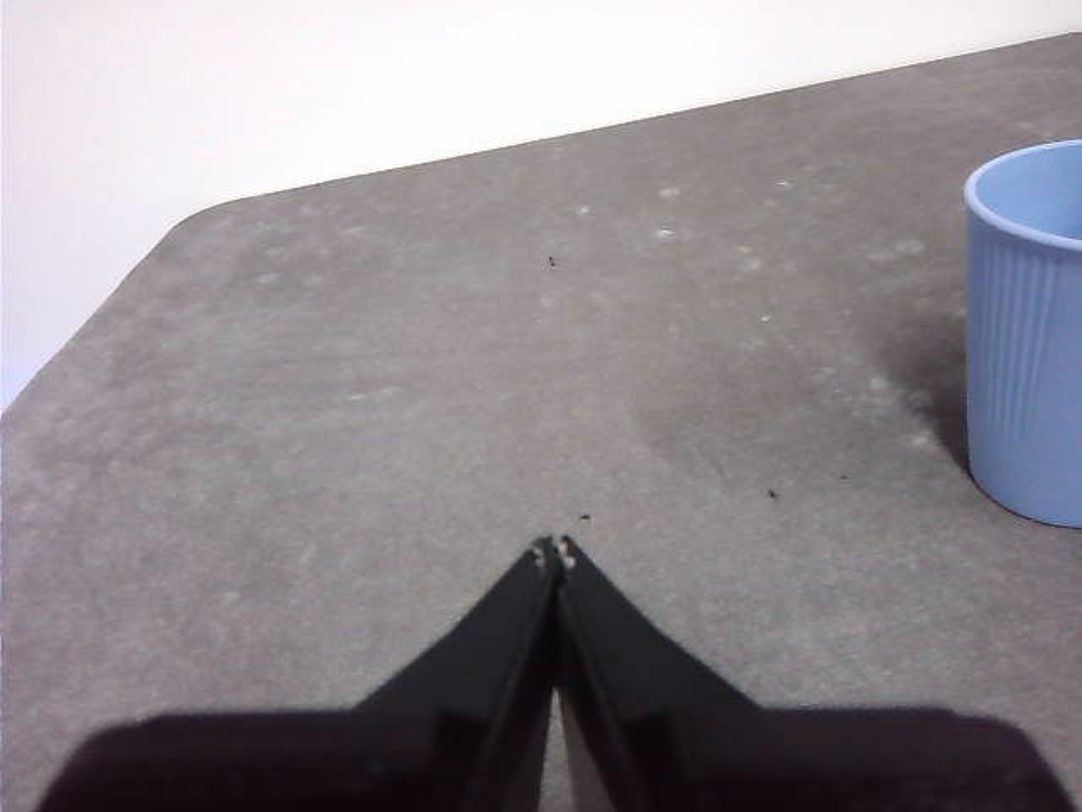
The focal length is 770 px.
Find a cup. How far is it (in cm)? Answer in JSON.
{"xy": [1023, 198], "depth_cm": 25.4}
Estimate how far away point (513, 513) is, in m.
0.313
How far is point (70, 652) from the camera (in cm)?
29.4
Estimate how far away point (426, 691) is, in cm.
8.2
